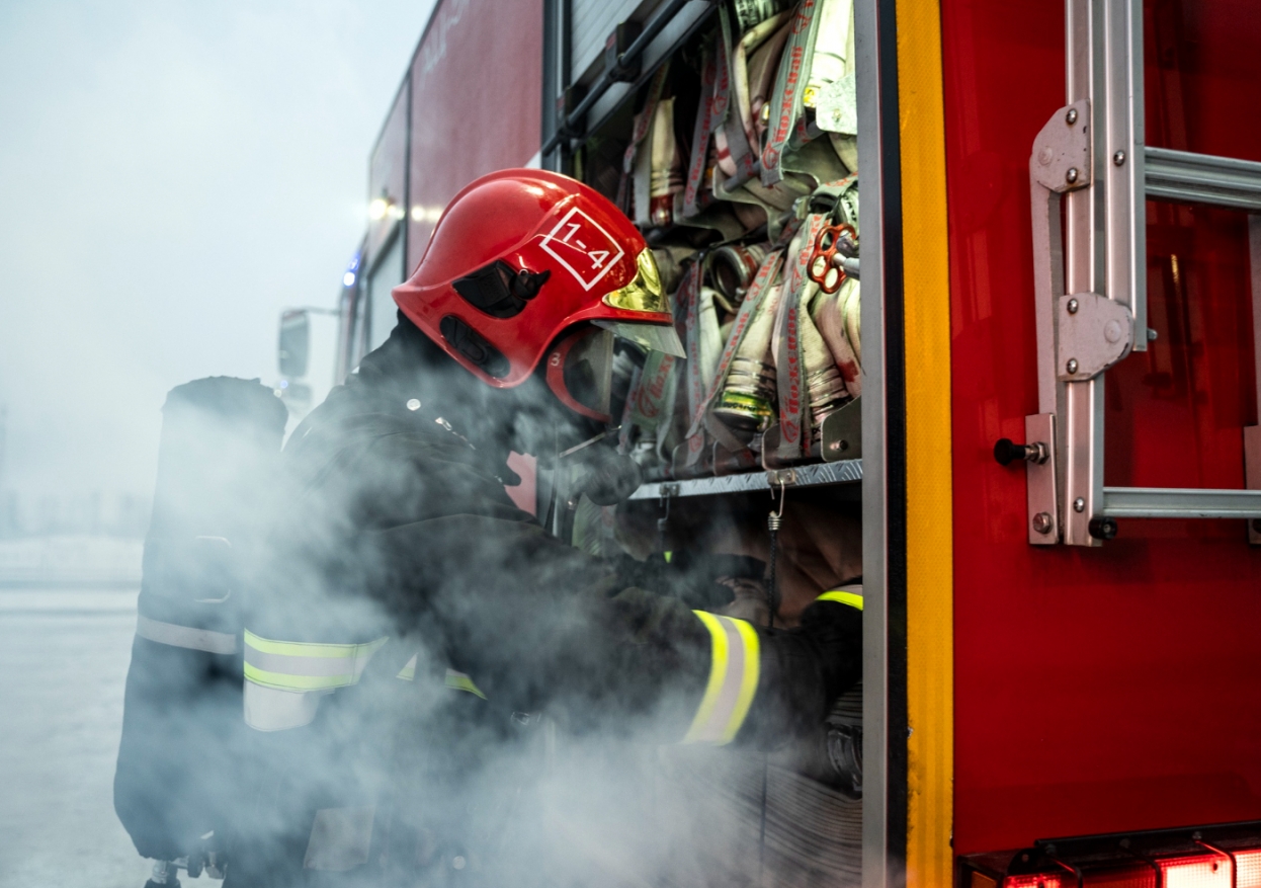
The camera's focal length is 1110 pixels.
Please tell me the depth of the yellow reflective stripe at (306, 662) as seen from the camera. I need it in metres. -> 1.13 metres.
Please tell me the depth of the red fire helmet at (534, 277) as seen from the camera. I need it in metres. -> 1.34 metres.
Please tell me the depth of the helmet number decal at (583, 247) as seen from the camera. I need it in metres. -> 1.38 metres.
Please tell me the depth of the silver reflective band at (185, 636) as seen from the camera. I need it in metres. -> 1.36 metres.
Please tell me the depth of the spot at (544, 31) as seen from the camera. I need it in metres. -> 1.95 metres.
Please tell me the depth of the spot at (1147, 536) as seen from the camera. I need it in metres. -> 0.97 metres.
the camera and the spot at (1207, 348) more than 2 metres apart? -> Nope.
